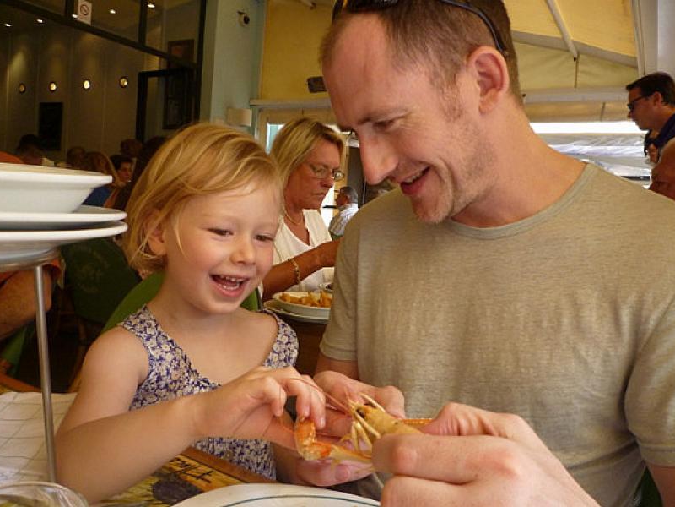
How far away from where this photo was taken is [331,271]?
11.5 ft

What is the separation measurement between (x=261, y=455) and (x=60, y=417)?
427mm

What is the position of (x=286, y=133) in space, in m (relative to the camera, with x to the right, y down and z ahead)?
(-0.28, -0.66, 3.35)

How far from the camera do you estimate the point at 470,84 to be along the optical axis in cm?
116

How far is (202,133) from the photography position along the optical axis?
1434 mm

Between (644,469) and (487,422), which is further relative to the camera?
(644,469)

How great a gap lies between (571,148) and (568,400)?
857 centimetres

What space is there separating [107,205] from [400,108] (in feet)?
12.1

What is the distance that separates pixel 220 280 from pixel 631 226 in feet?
2.67

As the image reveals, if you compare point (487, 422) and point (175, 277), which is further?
point (175, 277)

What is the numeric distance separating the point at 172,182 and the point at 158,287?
34 cm

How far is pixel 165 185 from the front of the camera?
4.45ft

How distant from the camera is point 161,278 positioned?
1556mm

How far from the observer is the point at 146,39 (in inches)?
335

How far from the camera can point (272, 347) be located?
1.49 m

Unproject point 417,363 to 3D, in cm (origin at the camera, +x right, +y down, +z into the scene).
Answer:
(16, 22, 119)

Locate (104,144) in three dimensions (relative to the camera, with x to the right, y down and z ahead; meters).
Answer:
(-3.35, -1.57, 8.75)

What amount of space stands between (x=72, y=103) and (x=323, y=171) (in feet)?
21.8

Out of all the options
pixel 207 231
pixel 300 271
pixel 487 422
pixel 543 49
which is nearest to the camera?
pixel 487 422

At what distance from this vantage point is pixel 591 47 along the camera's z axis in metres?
7.13

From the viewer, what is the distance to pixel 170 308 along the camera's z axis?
4.50 ft

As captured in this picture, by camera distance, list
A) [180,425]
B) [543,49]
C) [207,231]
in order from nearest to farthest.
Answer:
[180,425] < [207,231] < [543,49]

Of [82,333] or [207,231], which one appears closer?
[207,231]
